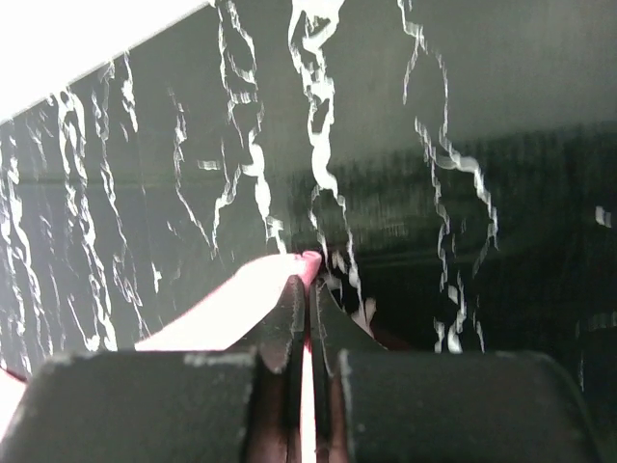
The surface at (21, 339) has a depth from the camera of 39cm.
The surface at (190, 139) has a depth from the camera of 19cm.
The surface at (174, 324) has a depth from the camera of 21cm.
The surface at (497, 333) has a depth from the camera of 12cm.
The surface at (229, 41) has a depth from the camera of 16cm.
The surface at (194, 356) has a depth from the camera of 3cm.
